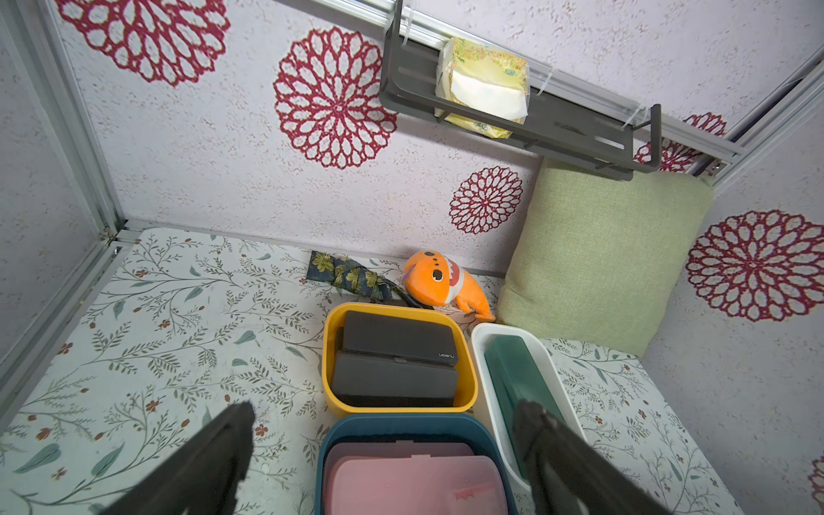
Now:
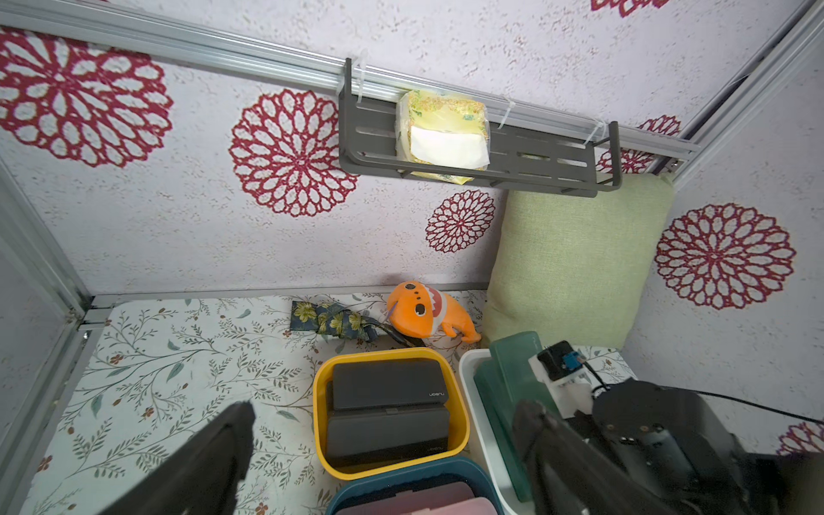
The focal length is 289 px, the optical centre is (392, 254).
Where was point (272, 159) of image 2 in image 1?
[312, 100]
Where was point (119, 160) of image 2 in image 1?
[172, 78]
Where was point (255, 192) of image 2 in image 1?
[291, 133]
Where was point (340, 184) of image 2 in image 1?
[373, 138]
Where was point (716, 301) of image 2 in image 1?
[752, 312]
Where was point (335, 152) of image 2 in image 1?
[373, 102]
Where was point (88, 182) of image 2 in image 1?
[141, 97]
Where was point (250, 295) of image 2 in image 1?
[272, 242]
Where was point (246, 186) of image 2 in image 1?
[284, 125]
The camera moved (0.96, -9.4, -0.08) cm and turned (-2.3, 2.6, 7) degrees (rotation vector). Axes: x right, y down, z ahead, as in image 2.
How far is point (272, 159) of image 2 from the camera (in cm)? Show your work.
In image 1: (312, 100)
Lens distortion: small, but non-square pixels can throw off triangulation
Depth ≈ 45.2 cm
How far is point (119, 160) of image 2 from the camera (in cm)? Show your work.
In image 1: (172, 78)
Lens distortion: small, but non-square pixels can throw off triangulation
Depth ≈ 39.9 cm
